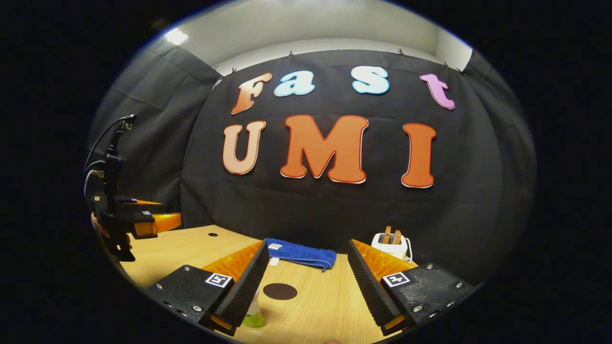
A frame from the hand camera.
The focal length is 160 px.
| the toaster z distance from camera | 39.2 cm. |
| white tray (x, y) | Not in the image. |
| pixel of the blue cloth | <301, 253> |
